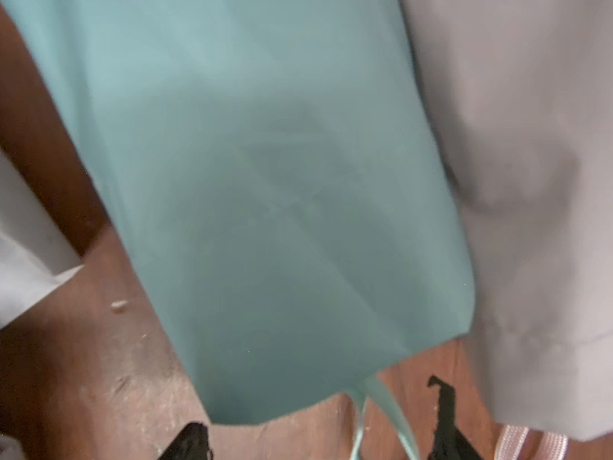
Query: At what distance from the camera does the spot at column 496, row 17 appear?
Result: 7.0cm
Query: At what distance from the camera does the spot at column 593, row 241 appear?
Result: 7.2cm
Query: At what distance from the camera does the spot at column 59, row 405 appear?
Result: 11.3cm
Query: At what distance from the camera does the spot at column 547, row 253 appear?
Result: 7.5cm
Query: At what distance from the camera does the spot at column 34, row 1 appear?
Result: 7.0cm
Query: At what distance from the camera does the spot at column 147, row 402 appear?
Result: 11.4cm
